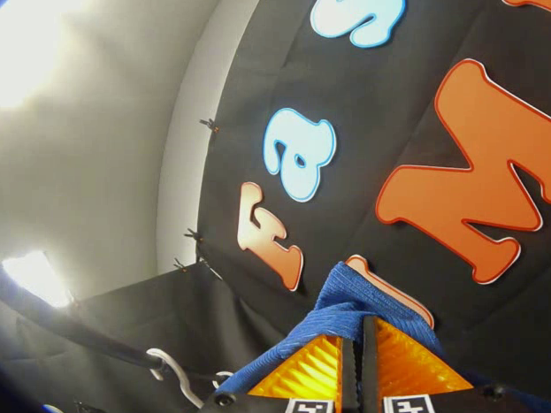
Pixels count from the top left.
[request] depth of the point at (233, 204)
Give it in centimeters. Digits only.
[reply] 97.5
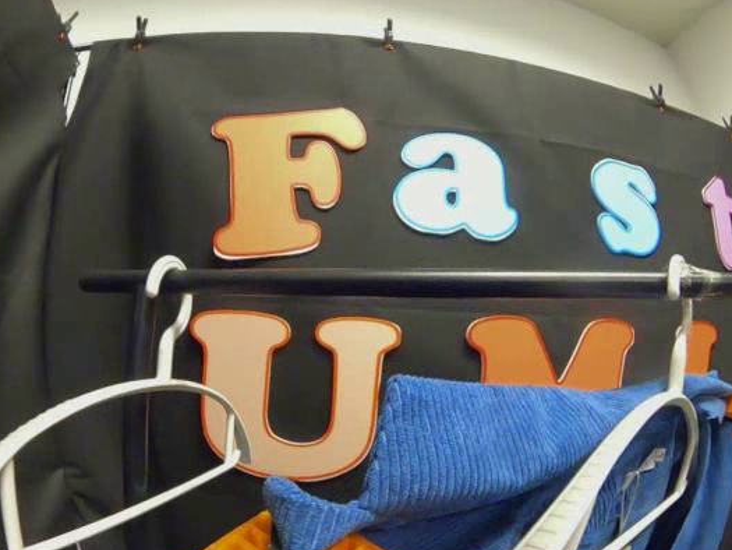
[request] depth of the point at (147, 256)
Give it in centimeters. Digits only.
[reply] 65.1
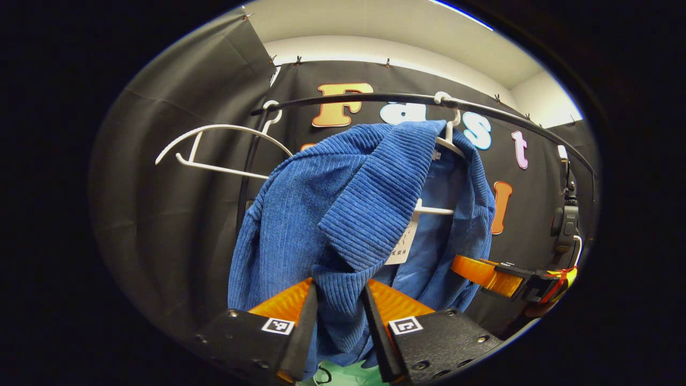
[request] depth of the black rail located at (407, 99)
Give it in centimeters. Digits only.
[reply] 19.9
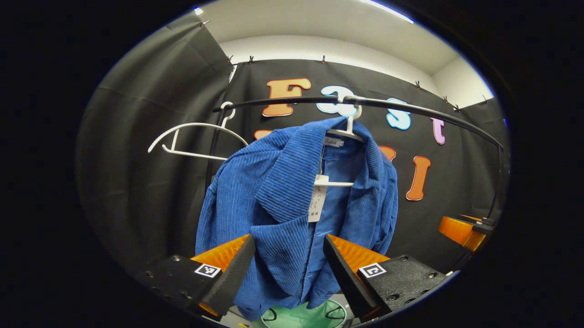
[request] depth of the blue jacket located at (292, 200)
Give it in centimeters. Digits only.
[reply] 16.6
